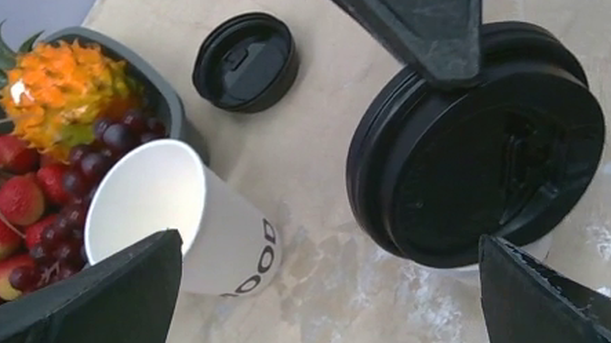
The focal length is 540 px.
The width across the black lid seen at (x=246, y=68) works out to 3.5in.
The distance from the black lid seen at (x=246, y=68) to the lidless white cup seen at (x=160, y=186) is 6.0in.
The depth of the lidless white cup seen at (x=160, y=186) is 13.7in.
